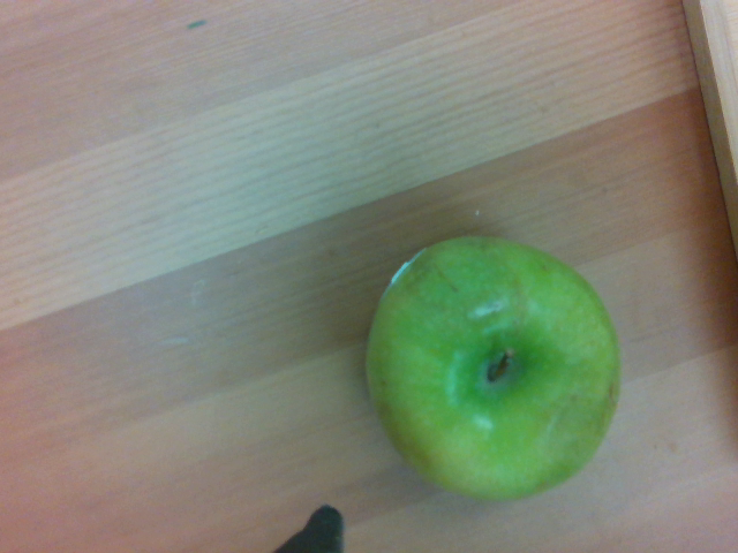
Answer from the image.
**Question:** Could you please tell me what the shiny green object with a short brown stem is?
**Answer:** It is a green apple.

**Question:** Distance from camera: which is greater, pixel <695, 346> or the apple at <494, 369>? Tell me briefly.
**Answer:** Farther: pixel <695, 346>

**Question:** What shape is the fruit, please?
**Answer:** Roughly round

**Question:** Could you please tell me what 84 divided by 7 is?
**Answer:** It is 12

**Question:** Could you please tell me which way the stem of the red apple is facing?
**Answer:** The apple is actually green, and its stem is facing up towards the camera.

